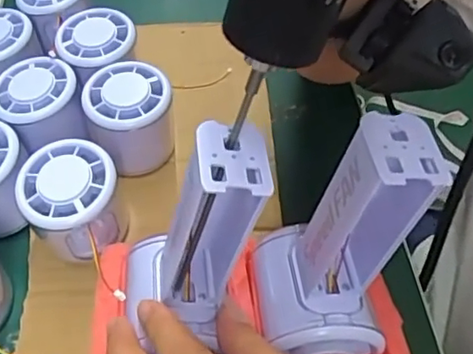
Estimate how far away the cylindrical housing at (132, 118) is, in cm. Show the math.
Edge pixels: (127, 60), (127, 176)
Physical size ≈ 7.8 cm
Size in pixels = 176 - 60 = 116 px
Focal length ≈ 570 px
Depth = focal length · physical size / size in pixels = 570 · 7.8 / 116 = 38.3 cm
